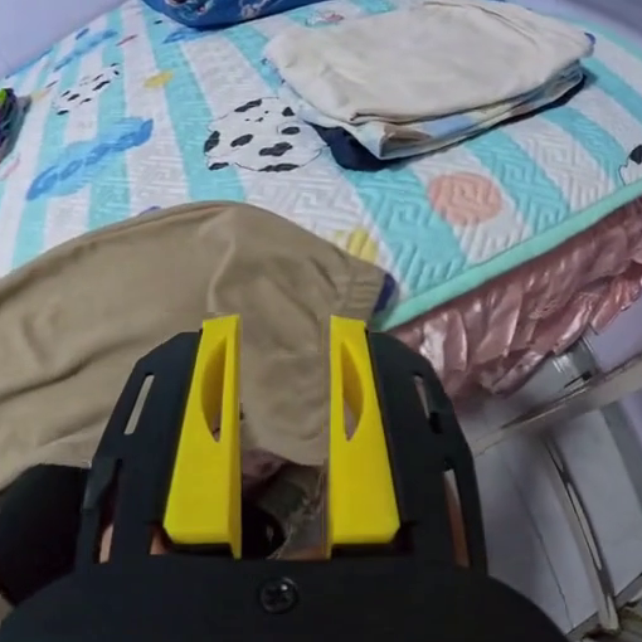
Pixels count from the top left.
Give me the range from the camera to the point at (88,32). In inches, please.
34.5 inches
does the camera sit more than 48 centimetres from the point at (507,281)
no
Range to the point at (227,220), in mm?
284 millimetres
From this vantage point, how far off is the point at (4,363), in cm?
28.5 centimetres
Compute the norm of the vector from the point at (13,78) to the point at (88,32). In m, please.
0.376 metres
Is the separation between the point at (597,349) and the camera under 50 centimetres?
no
